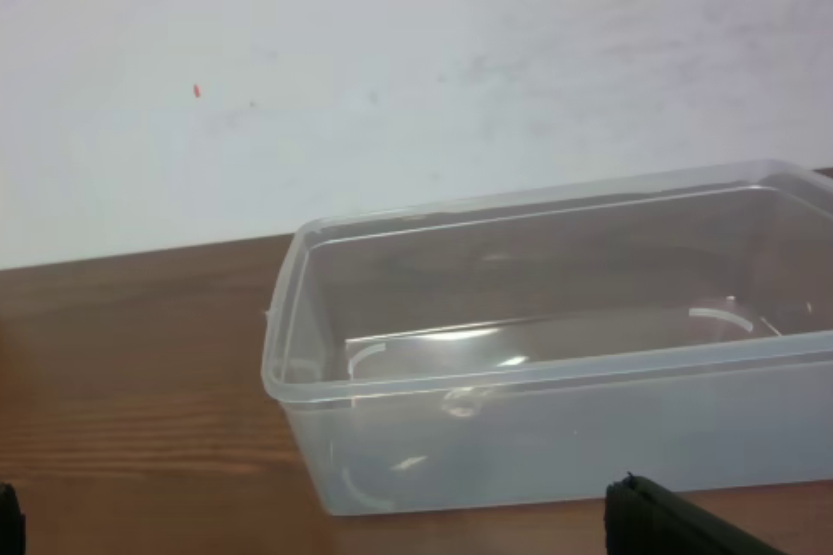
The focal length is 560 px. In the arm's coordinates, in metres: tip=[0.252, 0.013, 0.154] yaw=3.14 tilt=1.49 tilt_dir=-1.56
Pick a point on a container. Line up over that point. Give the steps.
Container: pixel (540, 341)
Spot straight below the gripper: below the picture
Error right in the picture ~ 0.122 m
Error up in the picture ~ 0.259 m
Picture right, in the arm's axes = (cos(yaw), sin(yaw)) = (cos(3.14), sin(3.14)) = (-1.000, 0.002)
Picture up, in the arm's axes = (-sin(yaw), cos(yaw)) = (-0.002, -1.000)
Move = error right * picture right + error up * picture up = 0.122 * (-1.000, 0.002) + 0.259 * (-0.002, -1.000) = (-0.123, -0.259) m
Target = tip + move = (0.252, 0.013) + (-0.123, -0.259) = (0.129, -0.246) m
Length of the move = sqrt((-0.123)**2 + (-0.259)**2) = 0.287 m
Lined up already (within 0.02 m)? 0.287 >= 0.02, so no
